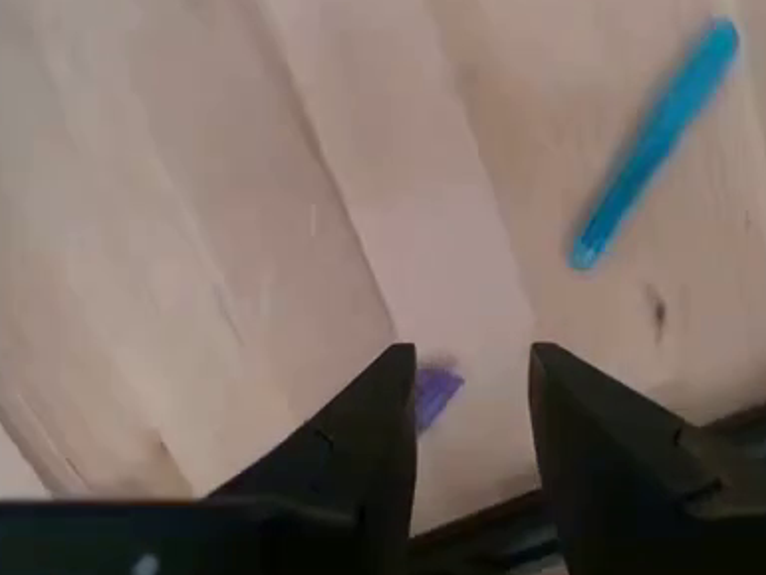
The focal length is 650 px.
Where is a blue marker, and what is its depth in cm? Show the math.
Location: (695, 84)
Edge pixels: (570, 262), (735, 27)
Span in pixels = sqrt((735 - 570)**2 + (262 - 27)**2) = 287 px
True span ~ 9.1 cm
Distance from the camera = focal length * true span / span in pixels = 650 * 9.1 / 287 = 20.6 cm
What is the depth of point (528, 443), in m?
0.24
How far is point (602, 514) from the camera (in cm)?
7.6
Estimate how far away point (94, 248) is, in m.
0.20
